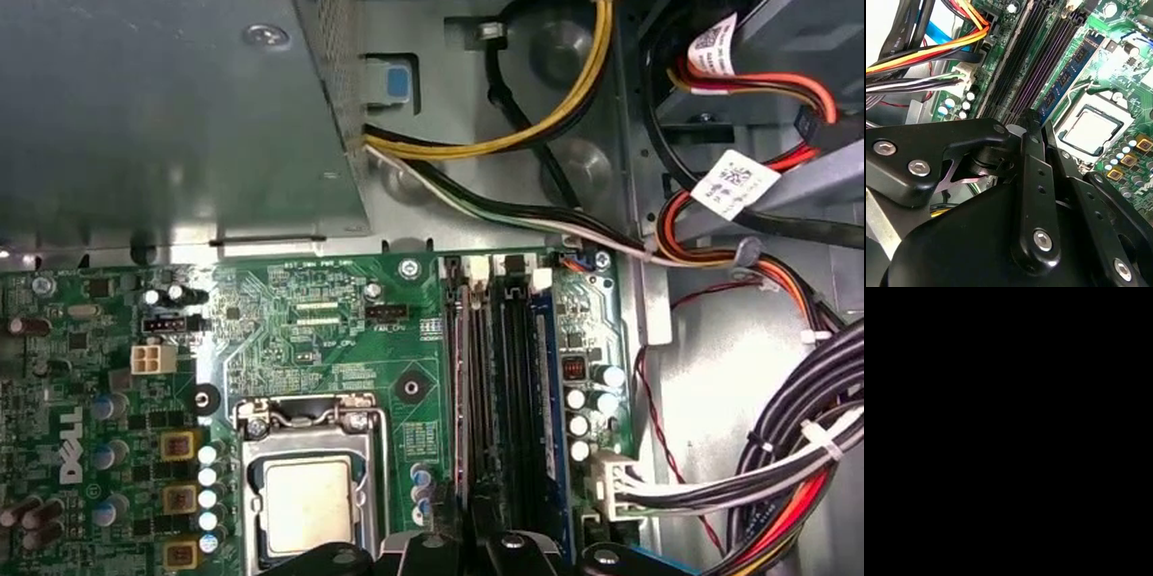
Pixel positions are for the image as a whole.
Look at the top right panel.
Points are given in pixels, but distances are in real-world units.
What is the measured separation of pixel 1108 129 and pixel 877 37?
0.639 ft

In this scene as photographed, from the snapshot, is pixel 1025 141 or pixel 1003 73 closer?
pixel 1025 141

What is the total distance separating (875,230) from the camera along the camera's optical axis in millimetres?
73

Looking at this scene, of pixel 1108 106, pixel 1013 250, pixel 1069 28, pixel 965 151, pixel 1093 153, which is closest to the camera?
pixel 1013 250

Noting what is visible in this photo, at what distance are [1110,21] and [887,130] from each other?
0.463 ft

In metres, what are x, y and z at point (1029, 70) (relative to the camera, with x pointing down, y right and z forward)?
(-0.051, 0.014, 0.165)

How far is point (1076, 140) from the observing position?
0.625ft

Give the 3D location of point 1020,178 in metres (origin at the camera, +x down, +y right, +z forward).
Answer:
(0.013, 0.004, 0.091)

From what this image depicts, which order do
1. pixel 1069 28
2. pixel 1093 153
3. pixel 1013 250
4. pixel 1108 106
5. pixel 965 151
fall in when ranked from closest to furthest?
pixel 1013 250
pixel 965 151
pixel 1069 28
pixel 1108 106
pixel 1093 153

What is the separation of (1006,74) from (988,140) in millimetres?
73

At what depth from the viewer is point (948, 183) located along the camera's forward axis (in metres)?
0.103

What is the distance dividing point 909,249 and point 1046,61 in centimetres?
14.1

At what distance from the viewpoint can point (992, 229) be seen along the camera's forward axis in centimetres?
7.0

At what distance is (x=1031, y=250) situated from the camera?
61 mm

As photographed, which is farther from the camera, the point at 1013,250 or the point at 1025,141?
the point at 1025,141

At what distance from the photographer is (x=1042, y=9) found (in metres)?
0.136

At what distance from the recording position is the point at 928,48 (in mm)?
121

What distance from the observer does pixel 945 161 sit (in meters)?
0.099

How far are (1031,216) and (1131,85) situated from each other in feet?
0.456

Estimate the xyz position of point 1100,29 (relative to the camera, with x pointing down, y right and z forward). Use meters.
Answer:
(-0.072, 0.058, 0.147)

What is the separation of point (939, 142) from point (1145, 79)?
0.484 feet

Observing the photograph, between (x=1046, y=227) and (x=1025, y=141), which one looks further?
(x=1025, y=141)

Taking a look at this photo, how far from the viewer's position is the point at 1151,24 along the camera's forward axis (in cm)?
10.9
